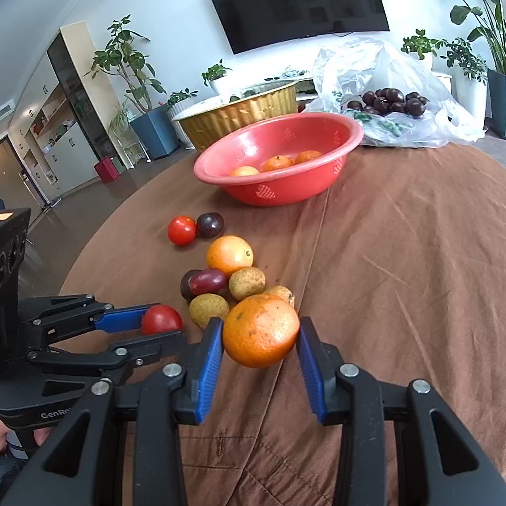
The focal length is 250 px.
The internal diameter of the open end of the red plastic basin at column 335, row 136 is 18 cm.
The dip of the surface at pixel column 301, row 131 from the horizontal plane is 69 deg.
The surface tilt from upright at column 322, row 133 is 20 deg.
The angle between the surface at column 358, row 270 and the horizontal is 0 deg.
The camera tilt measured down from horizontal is 41 deg.
